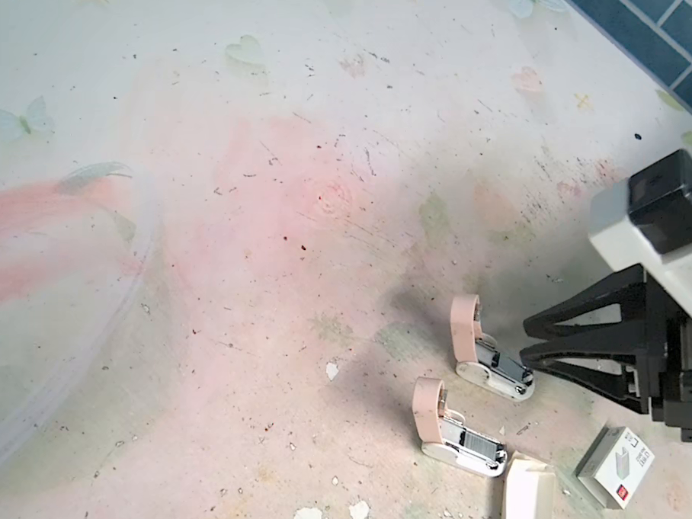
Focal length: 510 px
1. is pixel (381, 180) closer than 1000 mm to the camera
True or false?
true
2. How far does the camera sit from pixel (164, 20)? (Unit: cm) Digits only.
48.4
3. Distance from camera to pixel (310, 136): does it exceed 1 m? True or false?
false
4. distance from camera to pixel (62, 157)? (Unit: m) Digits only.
0.391
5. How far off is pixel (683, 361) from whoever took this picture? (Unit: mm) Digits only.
272
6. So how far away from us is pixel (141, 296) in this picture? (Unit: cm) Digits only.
35.4
